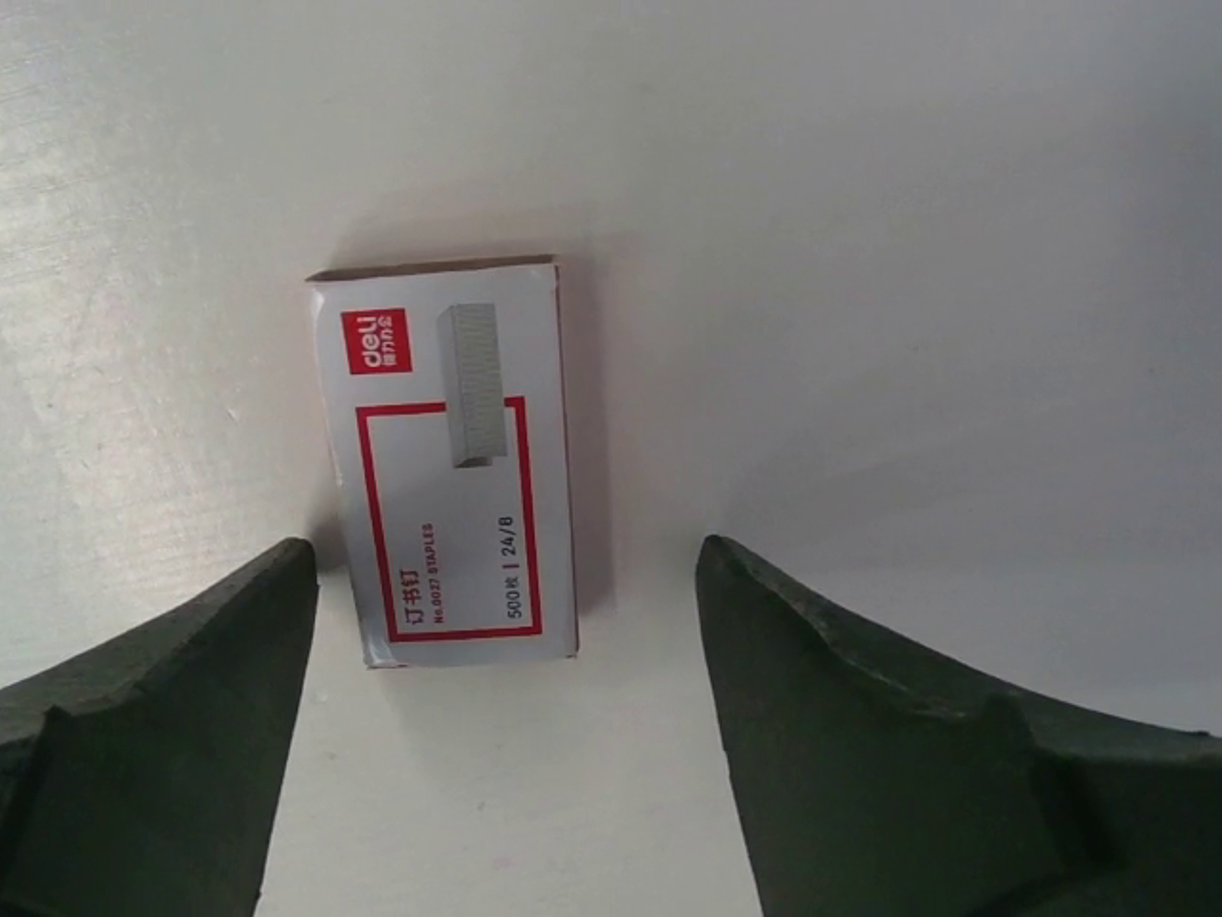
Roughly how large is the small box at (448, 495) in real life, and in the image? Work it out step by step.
True span ≈ 6.8 cm
Opposite edges: (432, 265), (461, 663)
Apparent span = √((461 - 432)² + (663 - 265)²) = 399 px
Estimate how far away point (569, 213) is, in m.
0.130
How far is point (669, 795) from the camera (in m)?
0.171
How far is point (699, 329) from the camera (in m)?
0.137
